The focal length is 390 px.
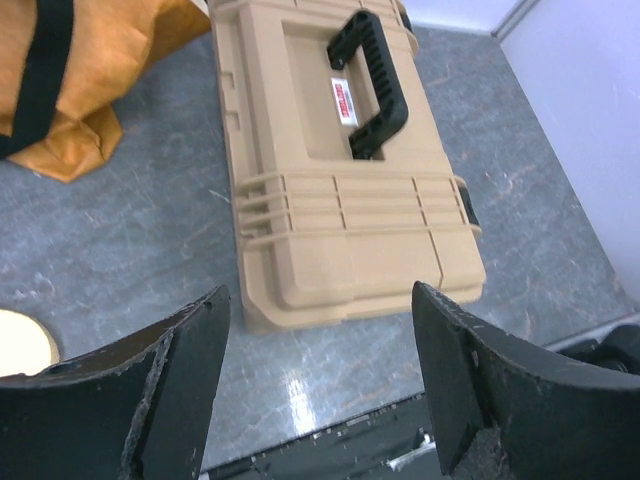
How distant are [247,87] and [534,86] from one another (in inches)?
32.41

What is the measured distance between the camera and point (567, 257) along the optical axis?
0.75 m

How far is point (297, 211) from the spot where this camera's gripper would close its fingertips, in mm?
180

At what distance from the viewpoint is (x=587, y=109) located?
2.723 feet

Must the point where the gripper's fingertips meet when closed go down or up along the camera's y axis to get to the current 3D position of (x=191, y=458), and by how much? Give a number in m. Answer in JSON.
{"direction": "down", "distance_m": 0.039}

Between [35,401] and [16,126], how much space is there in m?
0.49

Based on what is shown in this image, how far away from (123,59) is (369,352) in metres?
0.46

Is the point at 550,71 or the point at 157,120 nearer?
the point at 157,120

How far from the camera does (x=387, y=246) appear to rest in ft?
1.13

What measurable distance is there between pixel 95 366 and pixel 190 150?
521mm

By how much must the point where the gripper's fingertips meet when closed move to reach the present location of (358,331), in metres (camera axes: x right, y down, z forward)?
(0.047, 0.105, 0.390)

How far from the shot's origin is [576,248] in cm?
76.8

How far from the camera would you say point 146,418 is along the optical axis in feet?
0.26

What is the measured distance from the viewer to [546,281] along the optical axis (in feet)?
2.31

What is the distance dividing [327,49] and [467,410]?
421 millimetres

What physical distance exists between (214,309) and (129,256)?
396mm

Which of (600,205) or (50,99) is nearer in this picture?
(50,99)

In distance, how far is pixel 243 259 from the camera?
326 millimetres

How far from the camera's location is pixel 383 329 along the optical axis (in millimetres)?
554

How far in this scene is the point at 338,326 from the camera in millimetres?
531

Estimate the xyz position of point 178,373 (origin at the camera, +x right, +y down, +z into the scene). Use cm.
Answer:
(-3.6, 3.2, 9.5)

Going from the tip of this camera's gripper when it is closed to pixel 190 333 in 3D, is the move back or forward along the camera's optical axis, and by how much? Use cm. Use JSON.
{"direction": "back", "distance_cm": 4.5}

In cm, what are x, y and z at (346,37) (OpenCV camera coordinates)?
(2.1, -20.9, 40.0)

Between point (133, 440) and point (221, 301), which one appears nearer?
point (133, 440)

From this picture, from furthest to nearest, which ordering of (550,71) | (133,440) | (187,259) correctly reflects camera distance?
(550,71)
(187,259)
(133,440)

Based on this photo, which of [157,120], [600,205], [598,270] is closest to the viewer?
[157,120]

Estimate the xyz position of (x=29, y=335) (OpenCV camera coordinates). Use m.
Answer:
(-0.287, 0.091, 0.375)
